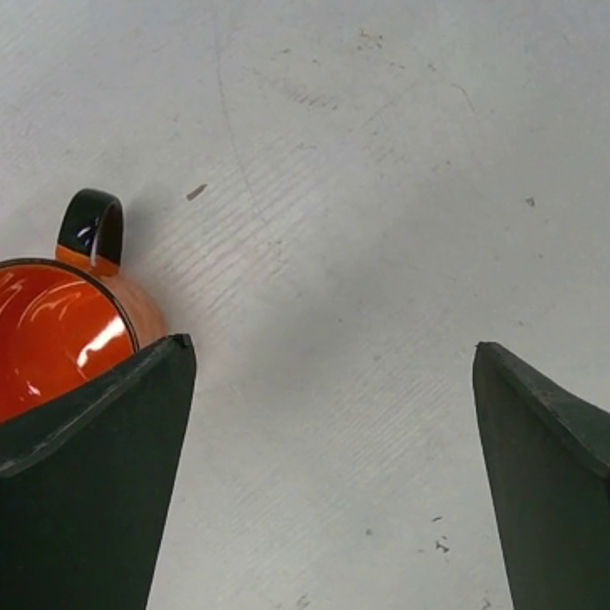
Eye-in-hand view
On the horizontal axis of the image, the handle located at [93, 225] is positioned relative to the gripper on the left.
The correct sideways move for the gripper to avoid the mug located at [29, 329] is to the right.
